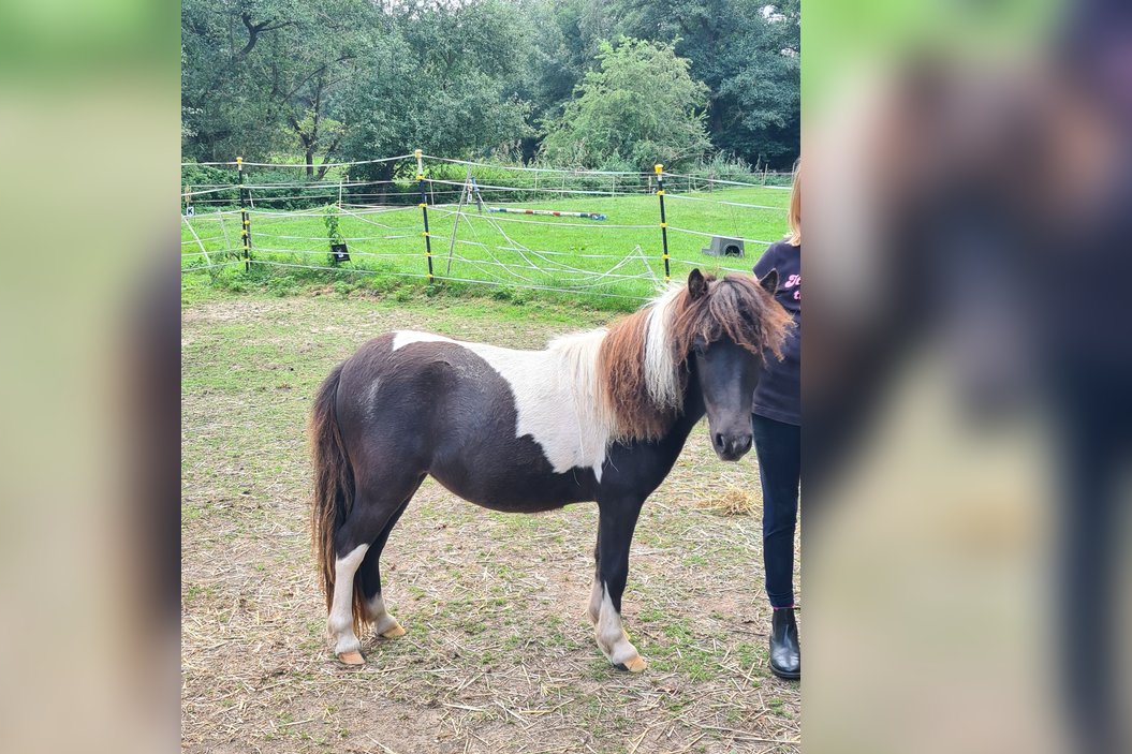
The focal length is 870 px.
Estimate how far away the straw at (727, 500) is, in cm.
466.8
